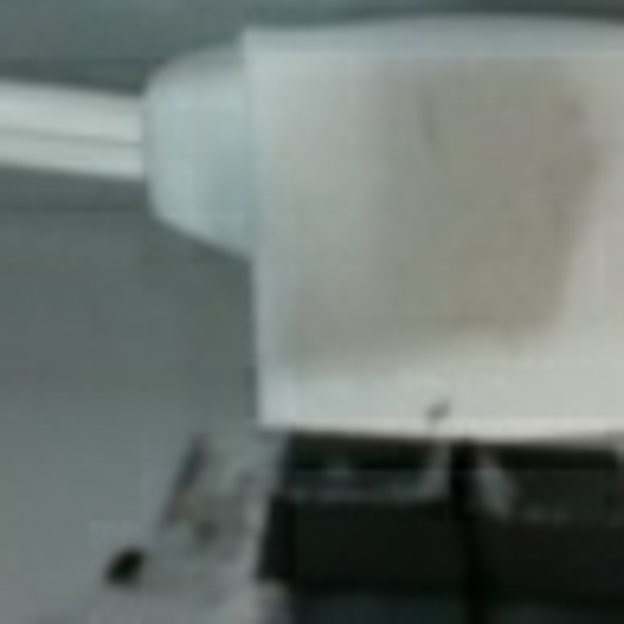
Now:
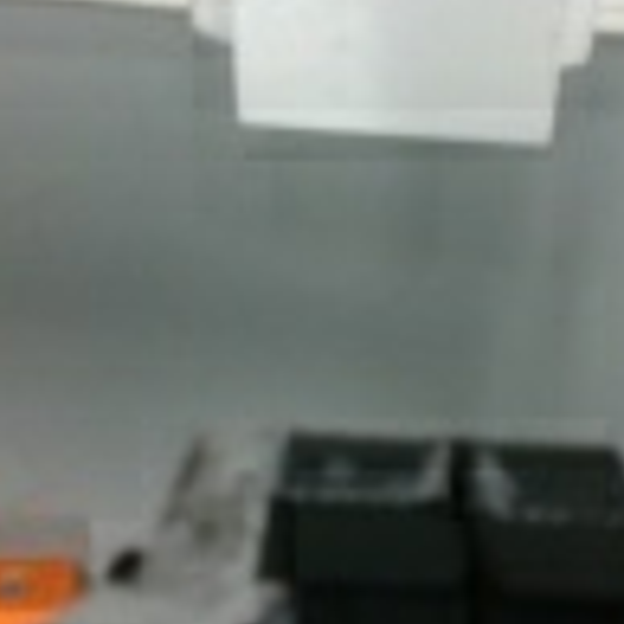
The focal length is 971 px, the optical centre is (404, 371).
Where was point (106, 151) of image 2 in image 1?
[49, 346]
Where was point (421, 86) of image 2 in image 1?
[552, 367]
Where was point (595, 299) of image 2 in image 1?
out of view
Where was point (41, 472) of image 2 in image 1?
out of view
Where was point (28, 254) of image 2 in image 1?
out of view
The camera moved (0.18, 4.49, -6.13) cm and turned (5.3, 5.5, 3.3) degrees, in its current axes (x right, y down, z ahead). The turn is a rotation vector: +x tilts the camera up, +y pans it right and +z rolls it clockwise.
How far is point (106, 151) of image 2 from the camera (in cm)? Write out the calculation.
In image 1: (49, 346)
Lens distortion: small
With the camera's turn undone = (49, 346) rotated by (-5.3, -5.5, -3.3) degrees = (-60, 461)
Disparity in y = 461 − 151 = 310 px
Pixels from centre = 461 − 371 = 90 px
Depth = (focal length × move down − pixels from centre × move ahead) ÷ disparity = (971 × 4.49 − 90 × (-6.13)) ÷ 310 = (4359.79 − (-551.7)) ÷ 310 = 4911.49 ÷ 310 = 15.8 cm
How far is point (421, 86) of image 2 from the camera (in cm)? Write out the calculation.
In image 1: (552, 367)
Lens distortion: small
With the camera's turn undone = (552, 367) rotated by (-5.3, -5.5, -3.3) degrees = (460, 451)
Disparity in y = 451 − 86 = 365 px
Pixels from centre = 451 − 371 = 80 px
Depth = (focal length × move down − pixels from centre × move ahead) ÷ disparity = (971 × 4.49 − 80 × (-6.13)) ÷ 365 = (4359.79 − (-490.4)) ÷ 365 = 4850.19 ÷ 365 = 13.3 cm
